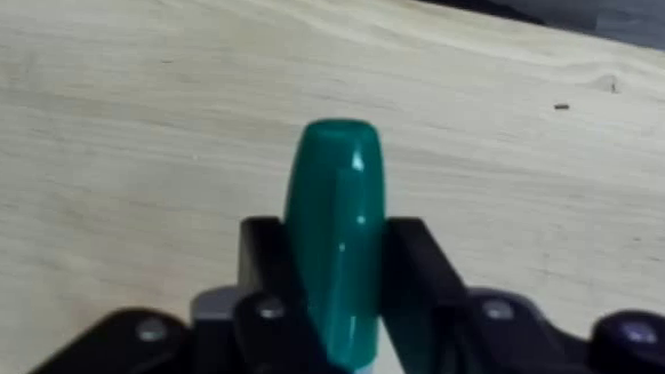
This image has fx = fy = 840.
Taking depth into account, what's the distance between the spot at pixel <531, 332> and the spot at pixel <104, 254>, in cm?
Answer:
Close to 25.3 cm.
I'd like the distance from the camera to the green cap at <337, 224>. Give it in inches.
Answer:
Close to 6.7 in.
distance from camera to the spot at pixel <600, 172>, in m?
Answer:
Around 0.406 m.
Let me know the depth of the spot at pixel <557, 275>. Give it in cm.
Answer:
39.8 cm from the camera.
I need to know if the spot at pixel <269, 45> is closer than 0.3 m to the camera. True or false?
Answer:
false
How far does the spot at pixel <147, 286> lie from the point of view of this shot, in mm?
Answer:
Around 353 mm.
